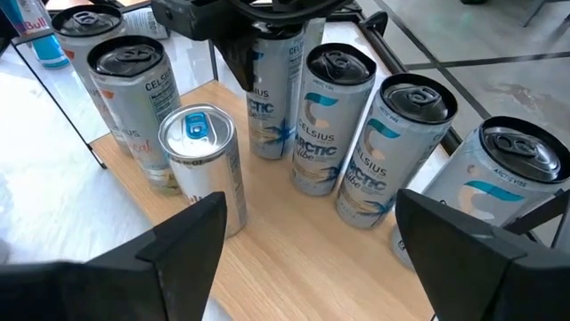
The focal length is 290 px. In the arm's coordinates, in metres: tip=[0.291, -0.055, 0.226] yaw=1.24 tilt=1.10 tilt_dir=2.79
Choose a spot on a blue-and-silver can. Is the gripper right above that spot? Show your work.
Blue-and-silver can: pixel (412, 111)
Where the gripper would land: below the image
Gap right in the image ≈ 0.076 m
Gap up in the image ≈ 0.094 m
Image right, in the arm's axes = (cos(yaw), sin(yaw)) = (cos(1.24), sin(1.24)) = (0.325, 0.946)
Image up, in the arm's axes = (-sin(yaw), cos(yaw)) = (-0.946, 0.325)
Move = gap right × image right + gap up × image up = 0.076 × (0.325, 0.946) + 0.094 × (-0.946, 0.325) = (-0.064, 0.102) m
New position = tip + move = (0.291, -0.055) + (-0.064, 0.102) = (0.227, 0.047) m
Distance to move = √((-0.064)² + 0.102²) = 0.120 m
Lined up (within 0.02 m)? 0.120 ≥ 0.02, so no
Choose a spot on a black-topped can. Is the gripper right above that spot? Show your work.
Black-topped can: pixel (127, 59)
Where the gripper would land: below the image
Gap right in the image ≈ -0.125 m
Gap up in the image ≈ 0.136 m
Image right, in the arm's axes = (cos(yaw), sin(yaw)) = (cos(1.24), sin(1.24)) = (0.325, 0.946)
Image up, in the arm's axes = (-sin(yaw), cos(yaw)) = (-0.946, 0.325)
Move = gap right × image right + gap up × image up = -0.125 × (0.325, 0.946) + 0.136 × (-0.946, 0.325) = (-0.169, -0.074) m
New position = tip + move = (0.291, -0.055) + (-0.169, -0.074) = (0.122, -0.129) m
Distance to move = √((-0.169)² + (-0.074)²) = 0.184 m
Lined up (within 0.02 m)? 0.184 ≥ 0.02, so no
